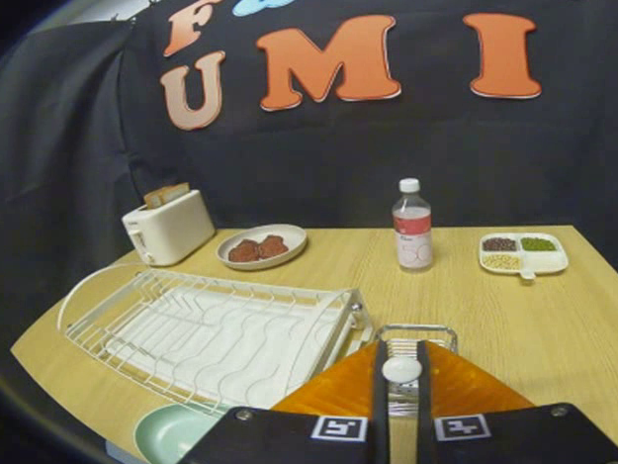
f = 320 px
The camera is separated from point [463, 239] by 60 cm.
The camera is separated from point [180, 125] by 96 cm.
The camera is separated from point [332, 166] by 82 cm.
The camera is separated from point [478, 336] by 34 cm.
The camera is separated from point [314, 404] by 9 cm.
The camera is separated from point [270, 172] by 90 cm.
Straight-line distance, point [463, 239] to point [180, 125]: 93 cm.
